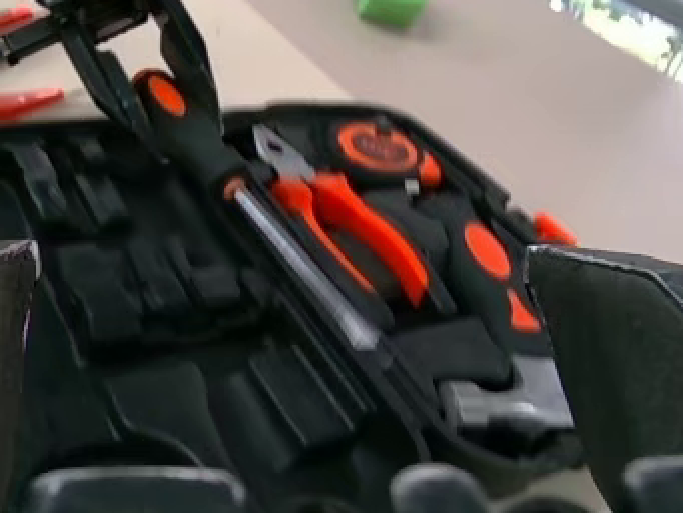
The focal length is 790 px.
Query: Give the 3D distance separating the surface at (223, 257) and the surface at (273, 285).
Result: 2.7 centimetres
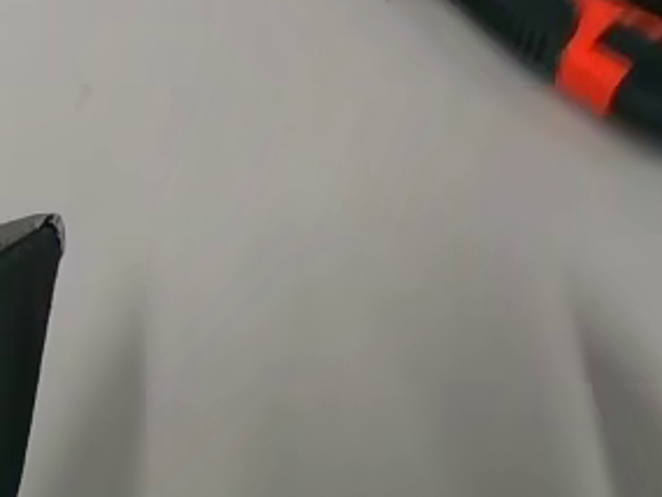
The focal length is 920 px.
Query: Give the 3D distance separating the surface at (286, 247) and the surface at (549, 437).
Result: 4.8 centimetres
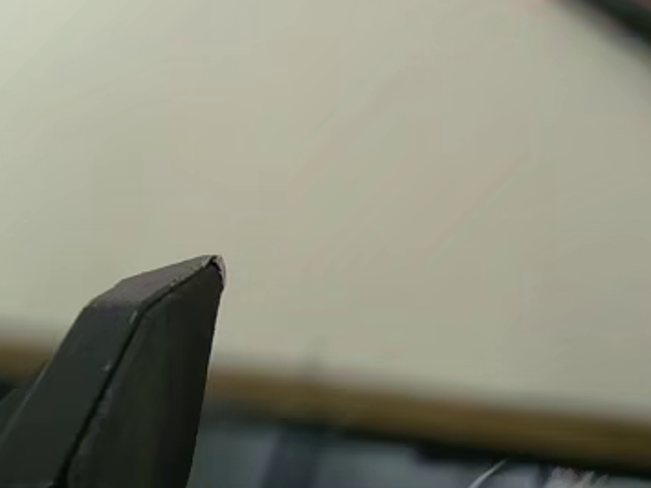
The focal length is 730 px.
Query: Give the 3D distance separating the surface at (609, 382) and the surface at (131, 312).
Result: 9.0 centimetres
